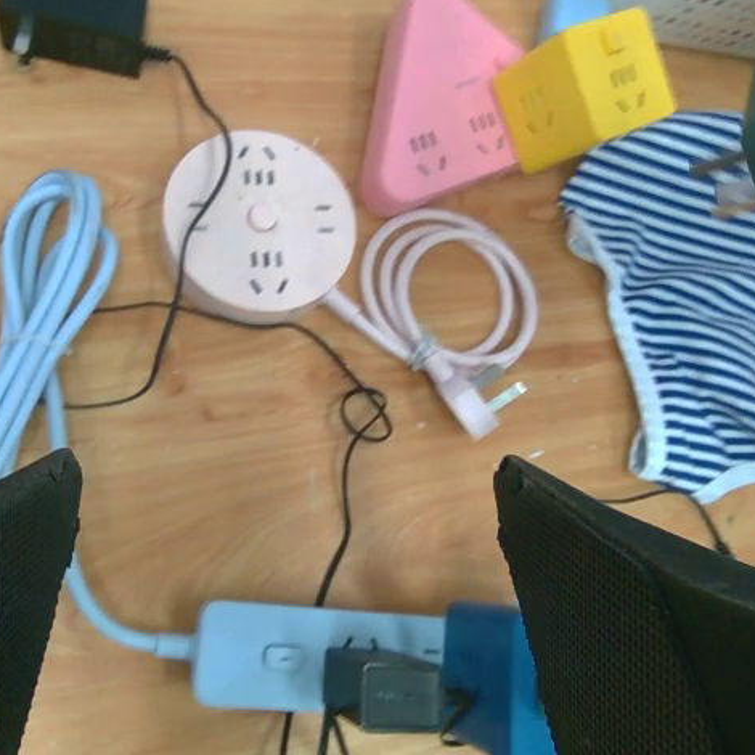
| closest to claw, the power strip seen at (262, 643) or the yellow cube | power strip |
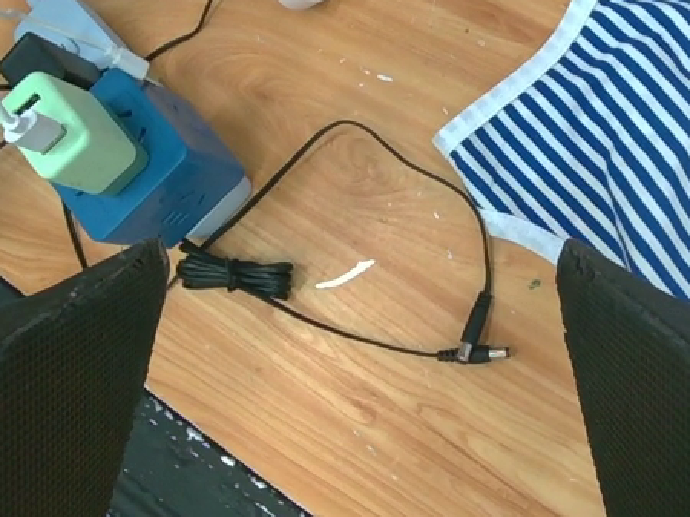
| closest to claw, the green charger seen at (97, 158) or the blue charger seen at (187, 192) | green charger |
